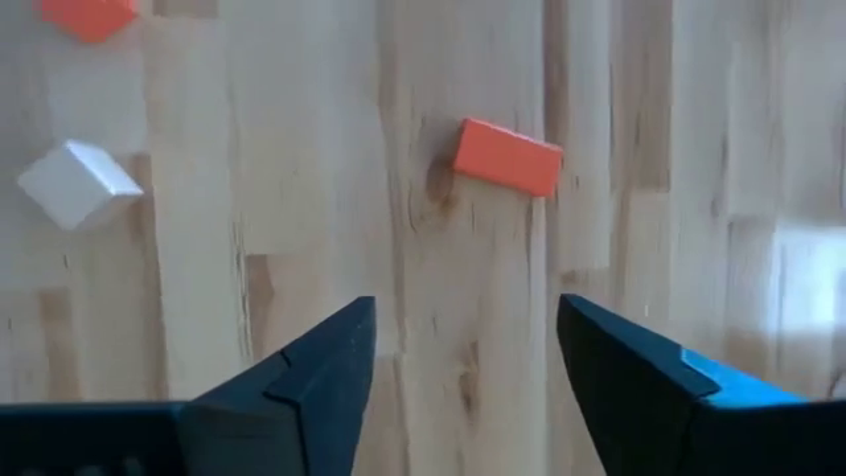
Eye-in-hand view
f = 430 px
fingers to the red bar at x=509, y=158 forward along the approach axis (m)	0.148
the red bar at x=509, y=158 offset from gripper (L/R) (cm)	right 3.4
